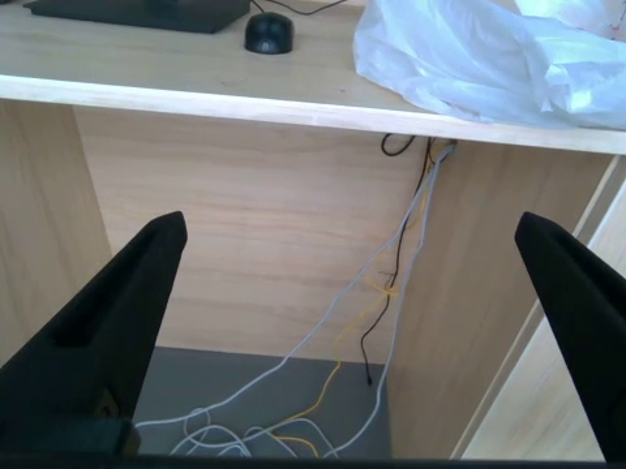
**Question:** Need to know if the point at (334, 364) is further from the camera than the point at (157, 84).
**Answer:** Yes.

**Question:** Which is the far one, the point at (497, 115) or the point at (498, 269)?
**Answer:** The point at (498, 269).

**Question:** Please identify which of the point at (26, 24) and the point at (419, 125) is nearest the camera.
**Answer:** The point at (419, 125).

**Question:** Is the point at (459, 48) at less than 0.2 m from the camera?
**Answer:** No.

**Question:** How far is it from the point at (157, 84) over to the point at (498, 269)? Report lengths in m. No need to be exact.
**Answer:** 0.44 m.

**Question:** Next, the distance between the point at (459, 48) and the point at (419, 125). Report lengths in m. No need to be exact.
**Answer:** 0.06 m.

